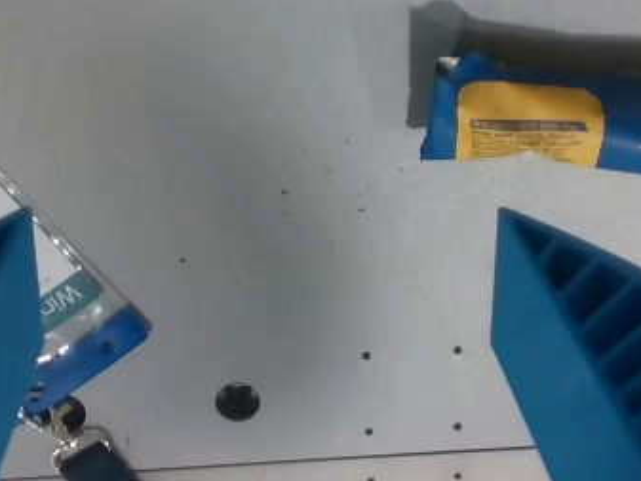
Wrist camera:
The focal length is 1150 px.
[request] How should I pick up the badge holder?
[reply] Gently, by its edges
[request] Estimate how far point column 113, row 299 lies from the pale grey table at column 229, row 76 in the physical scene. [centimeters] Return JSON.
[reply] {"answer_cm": 10}
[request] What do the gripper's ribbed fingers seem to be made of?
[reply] Blue plastic or rubber
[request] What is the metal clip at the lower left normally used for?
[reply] It attaches a badge or keys to a strap.
